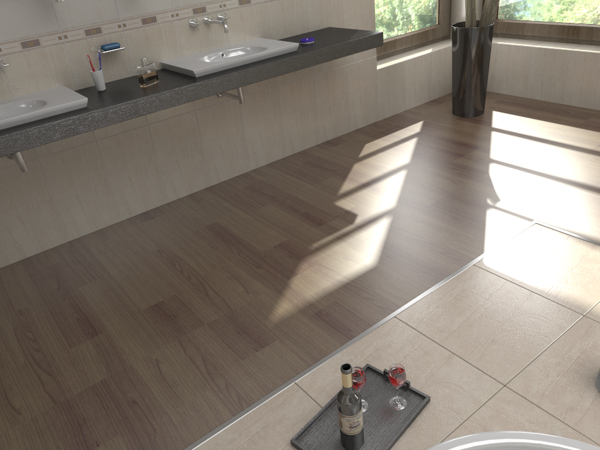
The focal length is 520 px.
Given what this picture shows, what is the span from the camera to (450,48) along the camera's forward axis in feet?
14.2

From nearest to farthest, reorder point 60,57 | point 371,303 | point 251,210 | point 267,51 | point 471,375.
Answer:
point 471,375
point 371,303
point 60,57
point 267,51
point 251,210

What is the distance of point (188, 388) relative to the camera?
1.85m

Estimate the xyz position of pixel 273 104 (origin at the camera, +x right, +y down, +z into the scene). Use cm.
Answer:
(-17, -80, 343)

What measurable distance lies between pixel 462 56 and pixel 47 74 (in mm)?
2716

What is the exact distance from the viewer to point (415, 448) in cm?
154

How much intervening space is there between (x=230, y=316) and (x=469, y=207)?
141 centimetres

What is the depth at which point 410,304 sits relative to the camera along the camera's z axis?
211 cm

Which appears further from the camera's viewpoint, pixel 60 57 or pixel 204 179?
pixel 204 179

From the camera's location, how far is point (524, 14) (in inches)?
163

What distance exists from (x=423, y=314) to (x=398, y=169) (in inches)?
55.2

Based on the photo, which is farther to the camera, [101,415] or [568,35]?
[568,35]

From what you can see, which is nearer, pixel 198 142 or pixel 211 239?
pixel 211 239

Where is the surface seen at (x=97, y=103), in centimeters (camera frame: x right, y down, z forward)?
(-93, -56, 238)

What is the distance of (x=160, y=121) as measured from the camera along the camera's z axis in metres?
2.99

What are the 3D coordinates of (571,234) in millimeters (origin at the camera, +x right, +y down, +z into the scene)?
(1268, 42, 2426)

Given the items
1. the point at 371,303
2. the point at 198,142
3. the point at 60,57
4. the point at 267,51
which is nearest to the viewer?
the point at 371,303

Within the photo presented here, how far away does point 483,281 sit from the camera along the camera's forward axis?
2.20 meters

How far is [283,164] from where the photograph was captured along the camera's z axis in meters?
3.53

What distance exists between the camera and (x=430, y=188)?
9.79 feet

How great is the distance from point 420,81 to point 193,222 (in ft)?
7.69

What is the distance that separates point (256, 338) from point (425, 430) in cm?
73

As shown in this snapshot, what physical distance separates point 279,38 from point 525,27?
7.02 ft
